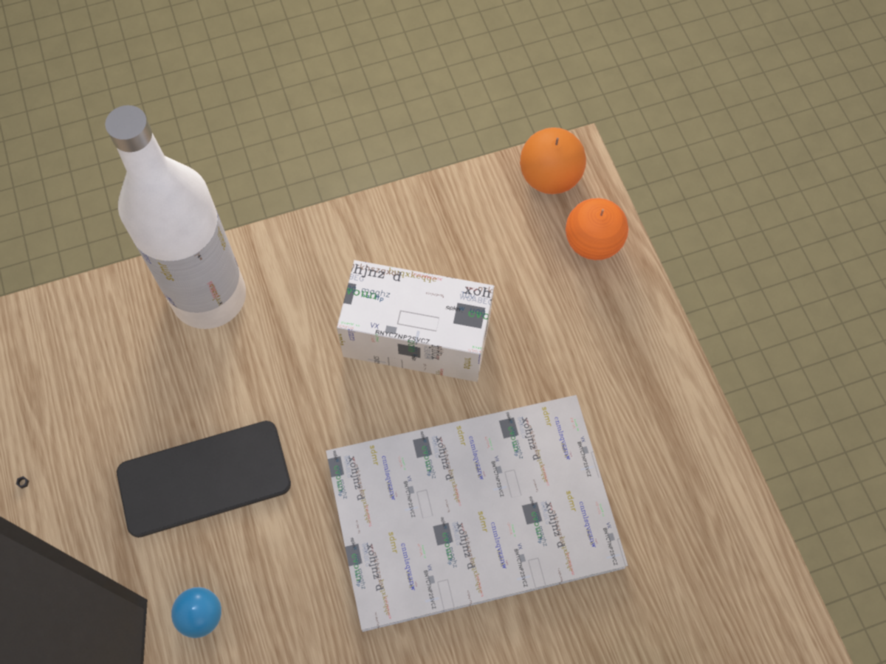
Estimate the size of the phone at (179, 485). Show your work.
Physical size ≈ 15.3 cm
Opposite edges: (122, 502), (283, 455)
Apparent size = √((283 − 122)² + (502 − 455)²) = 168 px
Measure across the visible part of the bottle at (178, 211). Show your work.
Physical size ≈ 7.3 cm
Opposite edges: (132, 238), (209, 194)
Apparent size = √((209 − 132)² + (238 − 194)²) = 89 px
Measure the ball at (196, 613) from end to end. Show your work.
Physical size ≈ 4.2 cm
Opposite edges: (196, 587), (196, 637)
Apparent size = 637 − 587 = 50 px
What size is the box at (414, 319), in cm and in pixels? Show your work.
Physical size ≈ 13.5 cm
Opposite edges: (342, 306), (486, 333)
Apparent size = √((486 − 342)² + (333 − 306)²) = 147 px
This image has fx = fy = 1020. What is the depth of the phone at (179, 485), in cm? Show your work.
Depth = focal length × physical size / apparent size = 1020 × 15.3 / 168 = 92.9 cm
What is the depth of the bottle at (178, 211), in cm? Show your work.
Depth = focal length × physical size / apparent size = 1020 × 7.3 / 89 = 83.7 cm
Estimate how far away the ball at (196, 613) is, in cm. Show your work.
Depth = focal length × physical size / apparent size = 1020 × 4.2 / 50 = 85.7 cm
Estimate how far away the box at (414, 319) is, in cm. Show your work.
Depth = focal length × physical size / apparent size = 1020 × 13.5 / 147 = 93.7 cm
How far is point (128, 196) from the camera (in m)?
0.822
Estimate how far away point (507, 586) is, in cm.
90.6
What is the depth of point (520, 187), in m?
1.082
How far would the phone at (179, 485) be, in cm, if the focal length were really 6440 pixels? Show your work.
Depth = focal length × physical size / apparent size = 6440 × 15.3 / 168 = 586.5 cm
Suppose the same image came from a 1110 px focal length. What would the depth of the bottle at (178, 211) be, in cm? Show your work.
Depth = focal length × physical size / apparent size = 1110 × 7.3 / 89 = 91.0 cm
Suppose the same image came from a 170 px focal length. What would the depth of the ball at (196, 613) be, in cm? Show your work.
Depth = focal length × physical size / apparent size = 170 × 4.2 / 50 = 14.3 cm
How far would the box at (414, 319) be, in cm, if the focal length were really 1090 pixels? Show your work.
Depth = focal length × physical size / apparent size = 1090 × 13.5 / 147 = 100.1 cm
